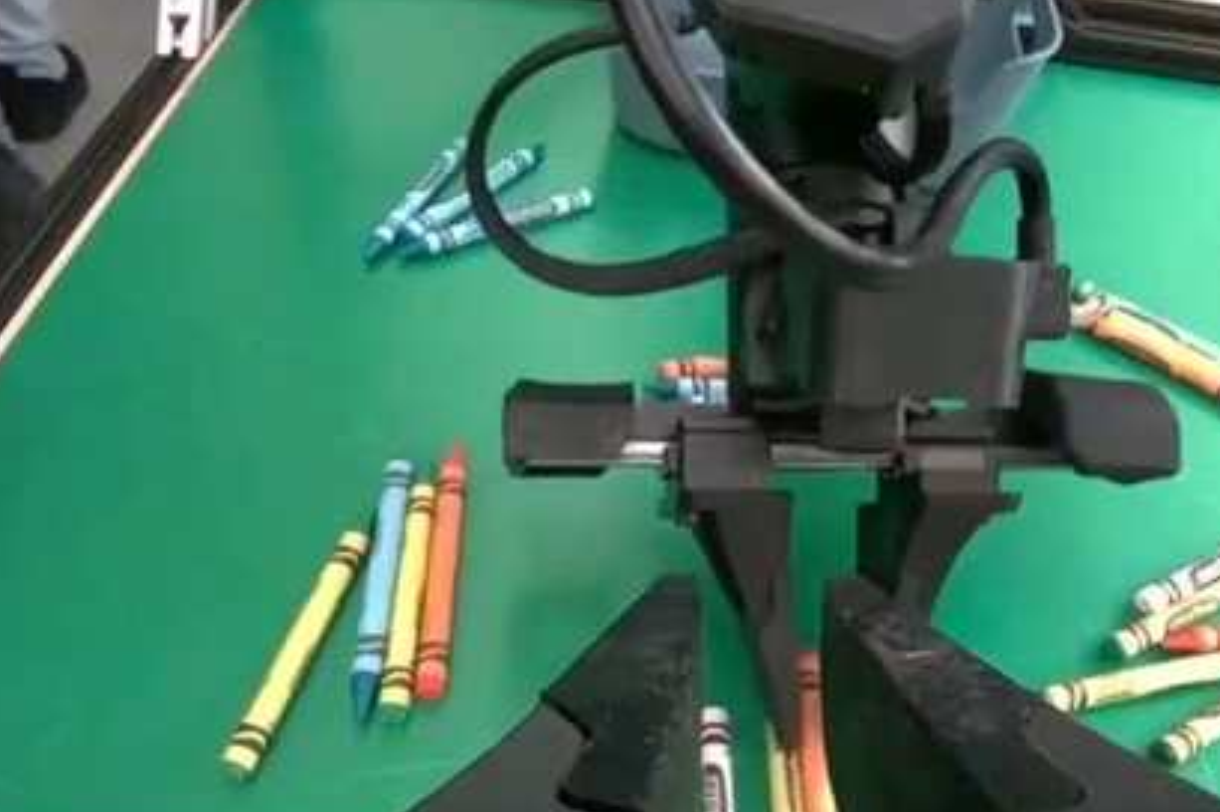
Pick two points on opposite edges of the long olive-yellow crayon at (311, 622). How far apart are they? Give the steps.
Actual size ≈ 7.7 cm
Endpoints: (235, 770), (358, 531)
Apparent size = √((358 − 235)² + (770 − 531)²) = 269 px
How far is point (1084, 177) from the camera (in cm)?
49.6
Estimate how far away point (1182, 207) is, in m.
0.488
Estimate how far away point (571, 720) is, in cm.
7.2
